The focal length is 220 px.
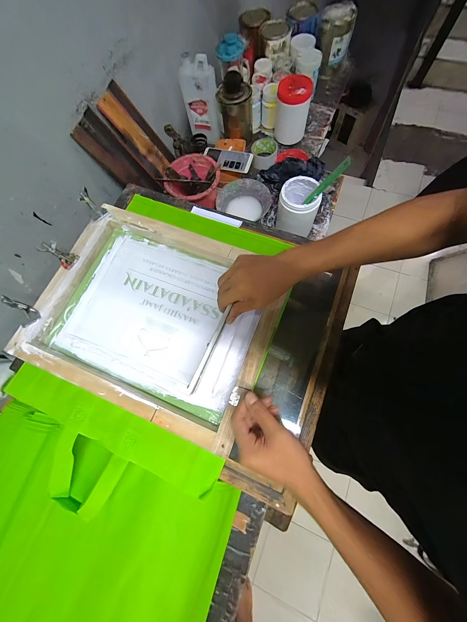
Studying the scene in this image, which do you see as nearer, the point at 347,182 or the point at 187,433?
the point at 187,433

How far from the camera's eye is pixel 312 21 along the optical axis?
29.39 inches

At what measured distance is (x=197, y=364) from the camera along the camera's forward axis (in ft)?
1.421

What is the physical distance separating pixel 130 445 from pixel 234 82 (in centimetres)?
96.5

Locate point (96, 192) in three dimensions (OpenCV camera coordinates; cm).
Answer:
(-38.9, -33.6, 63.3)

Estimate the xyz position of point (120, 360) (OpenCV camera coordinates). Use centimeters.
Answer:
(-22.2, 9.7, 44.0)

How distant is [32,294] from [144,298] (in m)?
0.335

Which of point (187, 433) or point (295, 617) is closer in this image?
point (187, 433)

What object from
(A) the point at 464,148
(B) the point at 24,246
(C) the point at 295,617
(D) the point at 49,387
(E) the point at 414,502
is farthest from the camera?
(A) the point at 464,148

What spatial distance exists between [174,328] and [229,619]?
592 millimetres

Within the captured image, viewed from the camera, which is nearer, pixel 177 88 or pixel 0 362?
pixel 0 362

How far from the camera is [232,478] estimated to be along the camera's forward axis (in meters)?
0.377

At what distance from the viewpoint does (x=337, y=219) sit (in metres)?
1.594

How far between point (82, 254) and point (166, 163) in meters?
0.399

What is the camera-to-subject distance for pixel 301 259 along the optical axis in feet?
1.033

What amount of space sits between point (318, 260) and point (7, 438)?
33.14 inches

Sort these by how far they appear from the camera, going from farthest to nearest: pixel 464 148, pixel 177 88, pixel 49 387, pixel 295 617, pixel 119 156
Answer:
pixel 464 148, pixel 295 617, pixel 177 88, pixel 119 156, pixel 49 387

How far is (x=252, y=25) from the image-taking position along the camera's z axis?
0.770 meters

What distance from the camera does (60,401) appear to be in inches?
16.62

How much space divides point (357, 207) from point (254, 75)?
3.859 feet

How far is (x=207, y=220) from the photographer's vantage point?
0.524 metres

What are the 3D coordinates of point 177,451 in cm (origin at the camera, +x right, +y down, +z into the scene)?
(-10.0, 25.1, 39.9)

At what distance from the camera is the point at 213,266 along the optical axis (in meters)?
0.486
